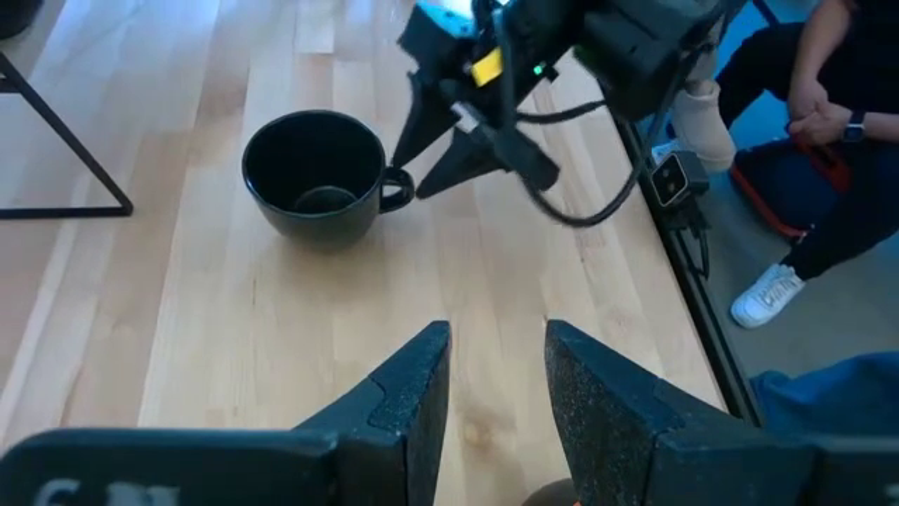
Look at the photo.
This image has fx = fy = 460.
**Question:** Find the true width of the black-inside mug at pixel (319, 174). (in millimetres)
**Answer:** 111 millimetres.

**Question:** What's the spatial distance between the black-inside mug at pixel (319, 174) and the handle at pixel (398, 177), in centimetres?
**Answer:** 8.3 centimetres.

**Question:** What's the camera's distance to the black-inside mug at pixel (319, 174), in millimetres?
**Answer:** 425 millimetres.

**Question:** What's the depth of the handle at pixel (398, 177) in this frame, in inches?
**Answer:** 15.6 inches.

